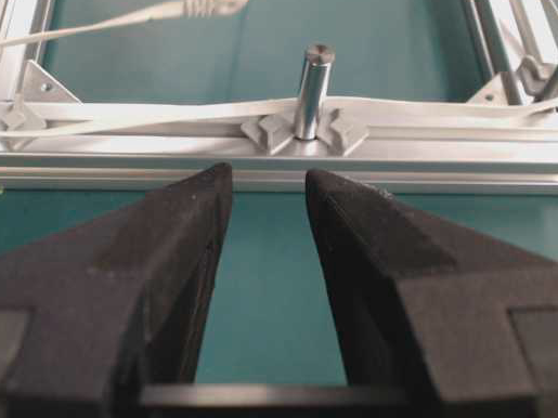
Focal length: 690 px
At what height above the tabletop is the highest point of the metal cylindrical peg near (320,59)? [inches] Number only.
3.2

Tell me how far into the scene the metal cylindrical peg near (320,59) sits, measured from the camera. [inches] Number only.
10.9

